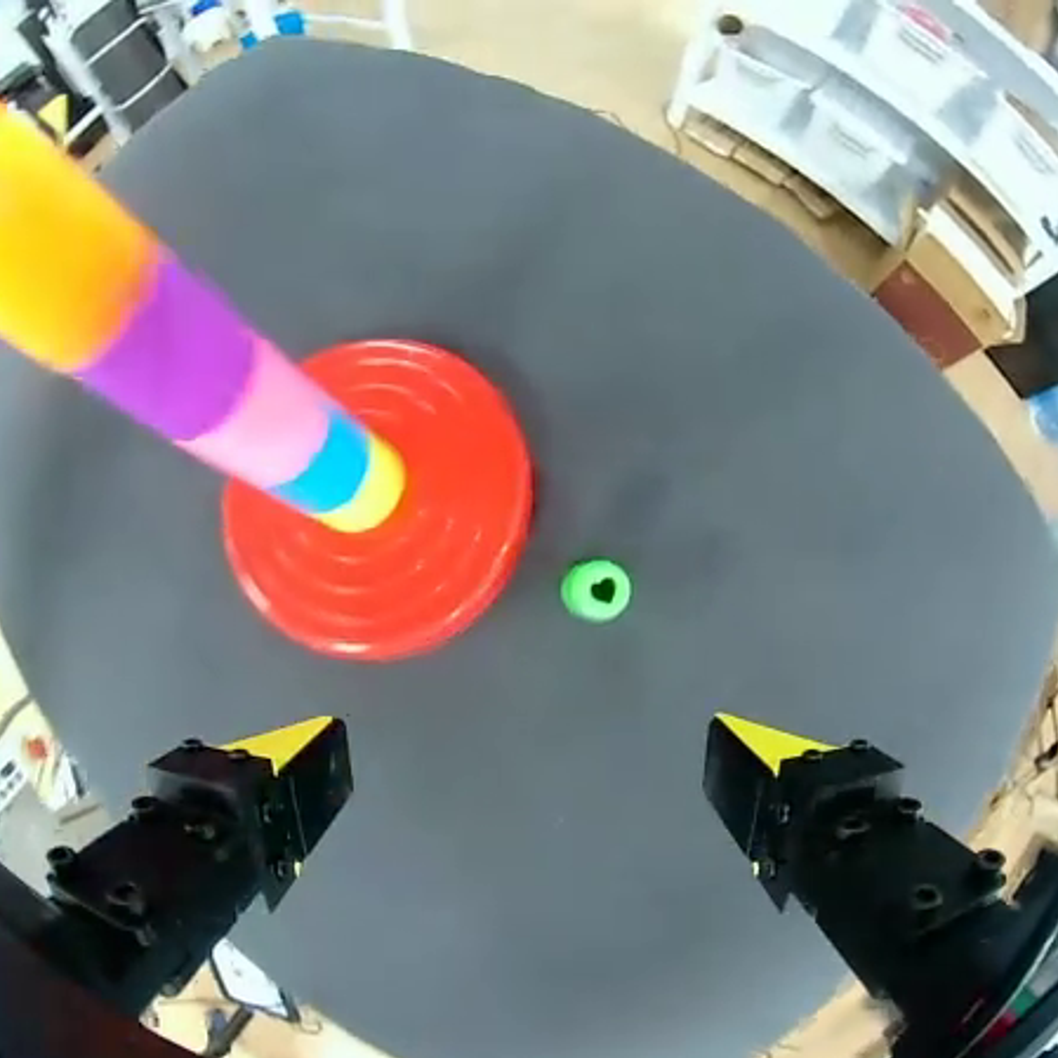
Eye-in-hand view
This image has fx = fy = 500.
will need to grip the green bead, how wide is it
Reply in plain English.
Approximately 34 mm.
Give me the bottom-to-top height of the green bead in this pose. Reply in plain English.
I'd say 32 mm.
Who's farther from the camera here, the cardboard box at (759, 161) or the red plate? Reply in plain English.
Looks like the cardboard box.
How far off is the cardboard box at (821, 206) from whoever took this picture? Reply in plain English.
Somewhere near 1051 mm.
